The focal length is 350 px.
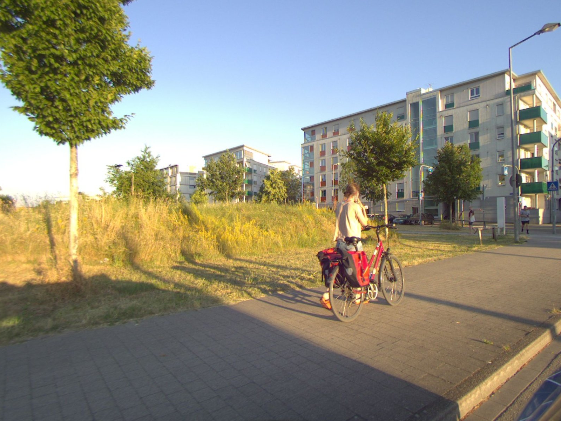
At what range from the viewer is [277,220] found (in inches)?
581

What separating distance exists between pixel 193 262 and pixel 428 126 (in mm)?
49488

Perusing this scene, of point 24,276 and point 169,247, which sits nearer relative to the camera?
point 24,276

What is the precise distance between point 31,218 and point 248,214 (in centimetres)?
806

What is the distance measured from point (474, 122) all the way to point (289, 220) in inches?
1621

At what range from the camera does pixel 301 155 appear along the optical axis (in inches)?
2750

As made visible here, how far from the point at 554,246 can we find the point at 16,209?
692 inches

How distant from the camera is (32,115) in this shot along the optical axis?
505cm

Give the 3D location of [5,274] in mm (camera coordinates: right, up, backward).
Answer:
(-5131, -1148, -6455)

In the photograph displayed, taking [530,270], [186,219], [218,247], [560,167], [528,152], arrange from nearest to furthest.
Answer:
[530,270] < [218,247] < [186,219] < [528,152] < [560,167]

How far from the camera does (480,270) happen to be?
7.92 m

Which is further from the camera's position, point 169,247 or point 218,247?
point 218,247

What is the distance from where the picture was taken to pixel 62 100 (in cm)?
479

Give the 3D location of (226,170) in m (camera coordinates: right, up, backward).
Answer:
(-4.70, 3.35, -30.28)

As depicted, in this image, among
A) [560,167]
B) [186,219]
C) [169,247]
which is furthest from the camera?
[560,167]

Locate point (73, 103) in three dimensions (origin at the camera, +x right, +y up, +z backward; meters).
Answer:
(-2.88, 1.43, -4.78)

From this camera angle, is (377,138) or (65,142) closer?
(65,142)

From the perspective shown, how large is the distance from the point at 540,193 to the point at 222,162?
3664 cm

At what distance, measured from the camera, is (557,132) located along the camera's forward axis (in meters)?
48.6

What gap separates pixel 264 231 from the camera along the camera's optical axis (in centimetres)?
1163

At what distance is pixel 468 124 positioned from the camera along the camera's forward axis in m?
46.1

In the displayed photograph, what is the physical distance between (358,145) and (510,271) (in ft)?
25.0

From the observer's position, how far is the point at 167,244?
9.34 meters
